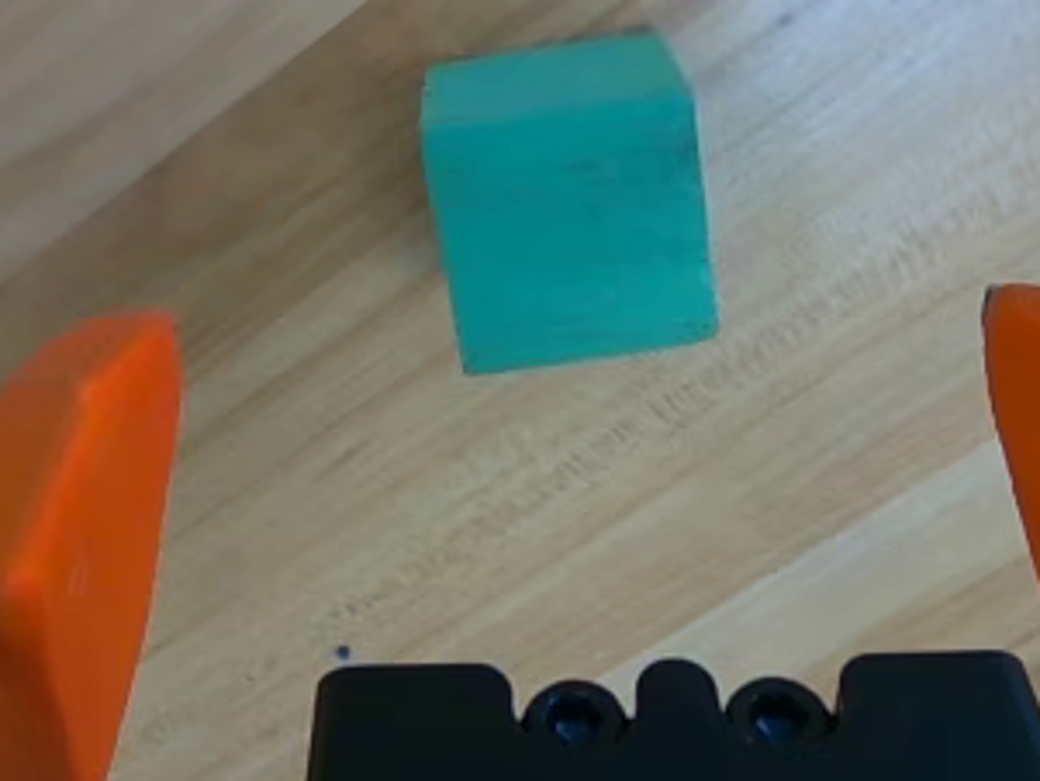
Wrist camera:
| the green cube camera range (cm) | 20 |
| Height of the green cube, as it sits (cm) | 4 |
